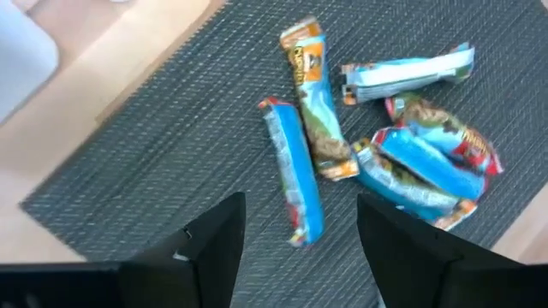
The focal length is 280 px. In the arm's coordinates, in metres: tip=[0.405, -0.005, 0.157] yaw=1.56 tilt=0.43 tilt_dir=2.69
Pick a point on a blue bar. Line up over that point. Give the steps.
Blue bar: at (295, 172)
Where the gripper would land: (257, 184)
Gap right in the image ≈ 0.027 m
Gap up in the image ≈ 0.011 m
Image right, in the arm's axes = (cos(yaw), sin(yaw)) = (cos(1.56), sin(1.56)) = (0.011, 1.000)
Image up, in the arm's axes = (-sin(yaw), cos(yaw)) = (-1.000, 0.011)
Move = gap right · image right + gap up · image up = 0.027 · (0.011, 1.000) + 0.011 · (-1.000, 0.011) = (-0.011, 0.027) m
Goal = tip + move = (0.405, -0.005) + (-0.011, 0.027) = (0.394, 0.022) m
Length of the move = √((-0.011)² + 0.027²) = 0.029 m
Lined up before moving (within 0.02 m)? 0.029 ≥ 0.02, so no
